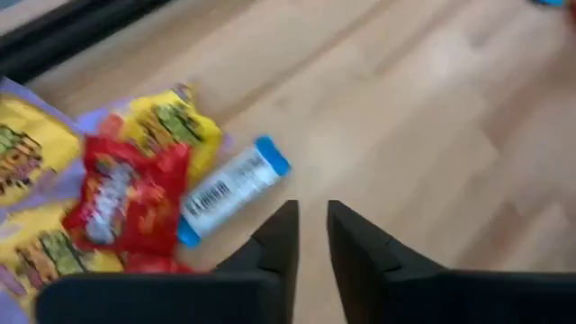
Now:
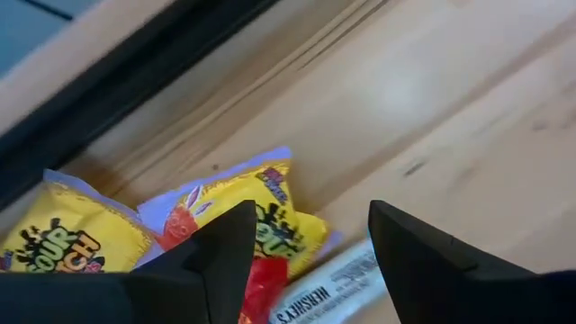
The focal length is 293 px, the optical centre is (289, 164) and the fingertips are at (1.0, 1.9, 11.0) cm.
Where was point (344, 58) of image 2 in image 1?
[228, 31]
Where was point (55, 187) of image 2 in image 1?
[7, 97]
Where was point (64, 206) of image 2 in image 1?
[12, 112]
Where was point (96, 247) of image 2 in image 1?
[37, 148]
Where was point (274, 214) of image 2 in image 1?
[182, 111]
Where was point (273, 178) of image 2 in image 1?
[181, 91]
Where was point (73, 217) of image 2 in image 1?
[19, 121]
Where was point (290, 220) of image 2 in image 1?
[193, 115]
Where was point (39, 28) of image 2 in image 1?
out of view
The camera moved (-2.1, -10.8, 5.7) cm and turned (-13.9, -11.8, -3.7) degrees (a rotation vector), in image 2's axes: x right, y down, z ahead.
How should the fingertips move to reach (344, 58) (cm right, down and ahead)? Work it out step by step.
Same point in image 1: (228, 31)
Lens distortion: small
With the camera's turn undone = (228, 31) rotated by (13.9, 11.8, 3.7) degrees = (297, -66)
Disparity in y = -66 − 58 = -124 px
Pixels from centre = -66 − 164 = -230 px
Depth = (focal length × move down − pixels from centre × move ahead) ÷ disparity = (293 × (-10.8) − (-230) × 5.7) ÷ (-124) = (-3164.4 − (-1311)) ÷ (-124) = -1853.4 ÷ (-124) = 14.9 cm
Right of the camera = (x − centre x) × depth ÷ focal length = (344 − 289) × 14.9 ÷ 293 = 2.8 cm
Down from the camera = (y − centre y) × depth ÷ focal length = (58 − 164) × 14.9 ÷ 293 = -5.4 cm
Offset = (right, down, depth) − fingertips = (2.8, -5.4, 14.9) − (1.0, 1.9, 11.0) = (1.8, -7.3, 3.9) cm
Between the fingers? no
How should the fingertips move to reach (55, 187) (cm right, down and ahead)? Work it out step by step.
Same point in image 1: (7, 97)
Lens distortion: small
With the camera's turn undone = (7, 97) rotated by (13.9, 11.8, 3.7) degrees = (94, 18)
Disparity in y = 18 − 187 = -169 px
Pixels from centre = 18 − 164 = -146 px
Depth = (focal length × move down − pixels from centre × move ahead) ÷ disparity = (293 × (-10.8) − (-146) × 5.7) ÷ (-169) = (-3164.4 − (-832.2)) ÷ (-169) = -2332.2 ÷ (-169) = 13.8 cm
Right of the camera ≈ -11.2 cm
Down from the camera ≈ 1.1 cm
Offset = (right, down, depth) − fingertips = (-11.2, 1.1, 13.8) − (1.0, 1.9, 11.0) = (-12.2, -0.8, 2.8) cm
Between the fingers? no
